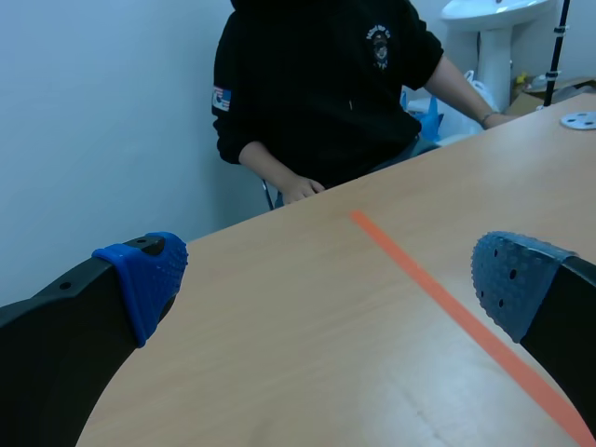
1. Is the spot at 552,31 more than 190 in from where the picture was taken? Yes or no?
no
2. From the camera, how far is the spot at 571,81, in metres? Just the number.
2.010
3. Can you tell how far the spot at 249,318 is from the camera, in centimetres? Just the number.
43.2
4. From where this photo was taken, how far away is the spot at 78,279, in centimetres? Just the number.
7.8
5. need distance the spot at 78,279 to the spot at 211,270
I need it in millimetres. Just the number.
454
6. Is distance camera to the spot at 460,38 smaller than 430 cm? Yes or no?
yes
